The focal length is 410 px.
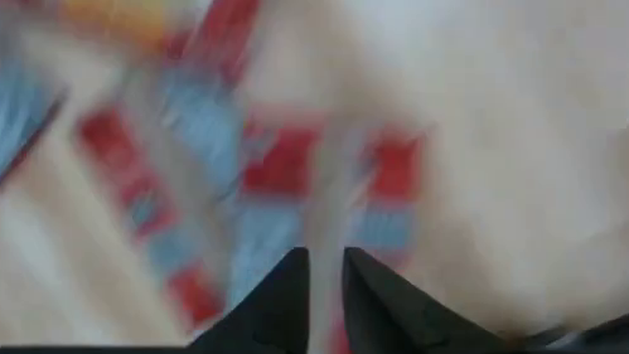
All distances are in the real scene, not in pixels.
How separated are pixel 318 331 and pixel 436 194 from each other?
10.0 cm

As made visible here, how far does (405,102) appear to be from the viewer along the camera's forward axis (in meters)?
0.21

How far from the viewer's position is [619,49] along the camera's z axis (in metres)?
0.20

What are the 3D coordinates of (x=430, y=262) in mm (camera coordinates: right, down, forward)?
(61, 46, 221)

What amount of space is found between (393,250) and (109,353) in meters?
0.20

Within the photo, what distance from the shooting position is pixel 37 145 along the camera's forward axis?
23.2 cm

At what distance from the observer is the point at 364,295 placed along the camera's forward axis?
8.3cm

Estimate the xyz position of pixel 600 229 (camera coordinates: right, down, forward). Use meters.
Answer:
(0.141, 0.027, 0.211)

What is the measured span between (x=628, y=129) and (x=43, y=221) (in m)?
0.32

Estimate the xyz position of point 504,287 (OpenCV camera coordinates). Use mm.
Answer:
(100, 59, 219)

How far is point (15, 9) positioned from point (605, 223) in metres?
0.34

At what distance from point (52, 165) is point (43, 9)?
88 mm

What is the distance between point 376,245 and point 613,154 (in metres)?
0.12

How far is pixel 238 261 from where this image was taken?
0.23 metres

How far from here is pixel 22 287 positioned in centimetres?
24.4

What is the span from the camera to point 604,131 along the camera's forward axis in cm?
20.5

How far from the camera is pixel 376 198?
218 mm

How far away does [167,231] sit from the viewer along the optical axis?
231 mm
